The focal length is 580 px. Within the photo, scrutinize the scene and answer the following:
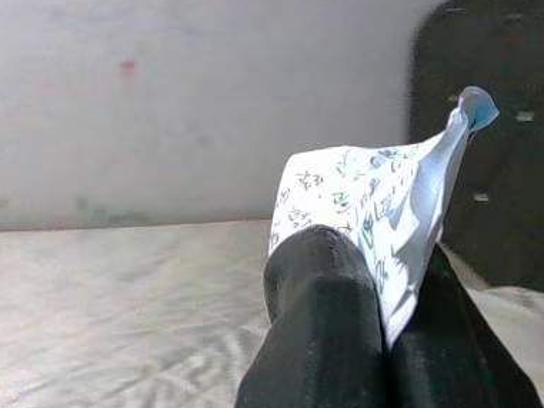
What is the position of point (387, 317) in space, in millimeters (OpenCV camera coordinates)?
(14, 14, 70)

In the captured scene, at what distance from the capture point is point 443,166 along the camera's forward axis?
0.245 feet

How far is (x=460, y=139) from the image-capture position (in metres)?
0.07

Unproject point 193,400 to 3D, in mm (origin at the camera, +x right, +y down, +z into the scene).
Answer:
(-113, 285, 843)

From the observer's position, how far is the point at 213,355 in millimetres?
950

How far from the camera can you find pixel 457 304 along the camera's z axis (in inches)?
2.72

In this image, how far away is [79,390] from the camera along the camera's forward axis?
87.5 centimetres

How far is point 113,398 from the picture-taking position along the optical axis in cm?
85.3

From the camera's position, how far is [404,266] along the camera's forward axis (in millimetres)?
72

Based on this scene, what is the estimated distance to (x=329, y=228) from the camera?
0.347 ft

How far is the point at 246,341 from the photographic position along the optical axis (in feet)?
3.23

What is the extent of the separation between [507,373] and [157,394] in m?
0.86

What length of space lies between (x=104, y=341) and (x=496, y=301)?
0.64 meters

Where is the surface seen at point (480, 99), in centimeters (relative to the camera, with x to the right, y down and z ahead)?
(2.7, -1.4, 7.5)
